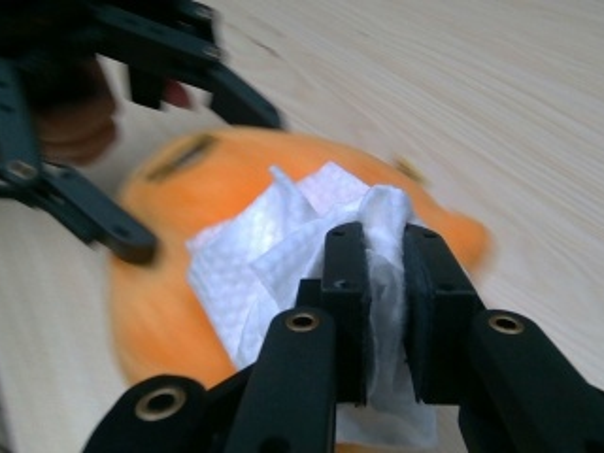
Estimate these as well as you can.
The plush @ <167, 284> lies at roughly 4.4 in from the camera.
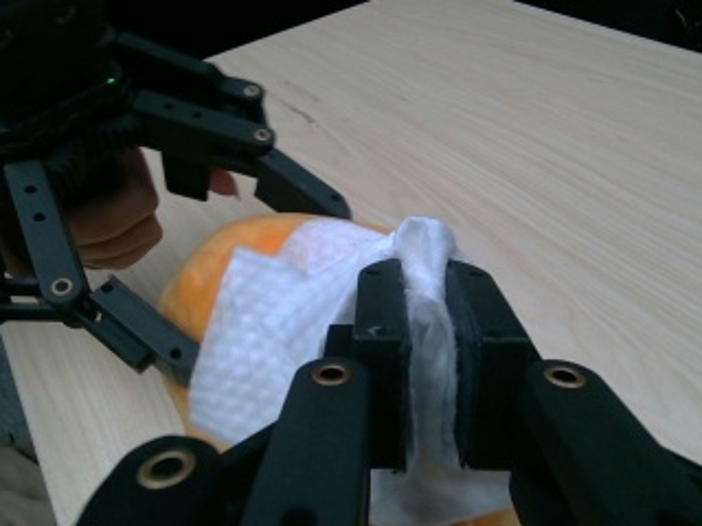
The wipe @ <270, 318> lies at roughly 4.3 in from the camera.
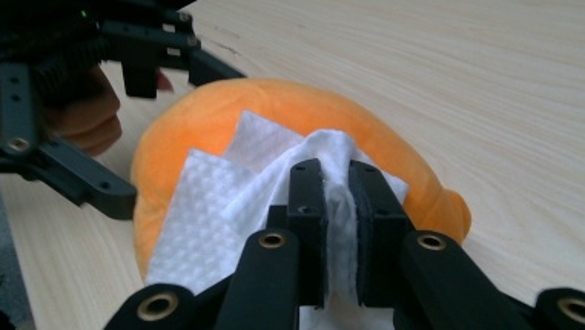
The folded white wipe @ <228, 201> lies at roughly 4.4 in from the camera.
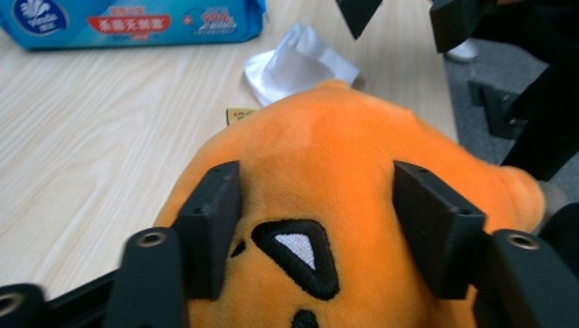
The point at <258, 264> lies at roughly 3.1 in from the camera.
